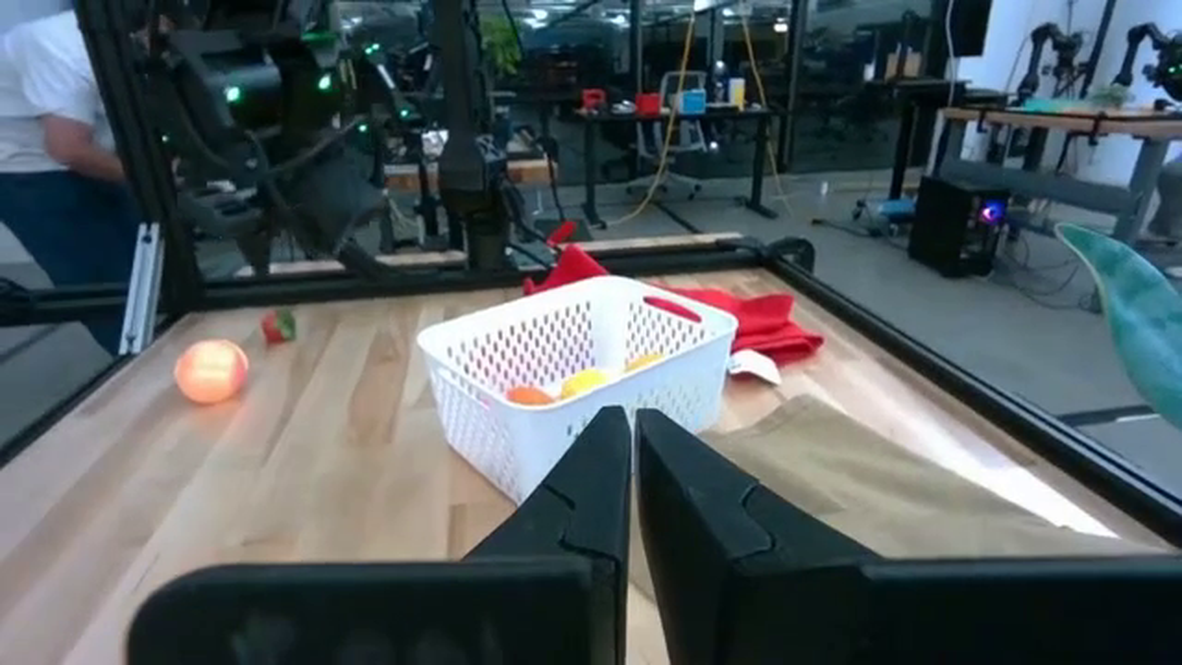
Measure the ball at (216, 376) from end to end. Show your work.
Actual span ≈ 5.3 cm
Opposite edges: (188, 348), (234, 394)
Span in the image = √((234 − 188)² + (394 − 348)²) = 65 px
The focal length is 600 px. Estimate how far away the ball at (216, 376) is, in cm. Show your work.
Distance from the camera = focal length × actual span ÷ span in the image = 600 × 5.3 ÷ 65 = 48.9 cm
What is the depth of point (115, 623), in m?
0.302
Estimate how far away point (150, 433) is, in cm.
46.5
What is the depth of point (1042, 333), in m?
2.518
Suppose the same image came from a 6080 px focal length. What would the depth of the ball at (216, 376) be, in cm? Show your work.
Distance from the camera = focal length × actual span ÷ span in the image = 6080 × 5.3 ÷ 65 = 495.8 cm
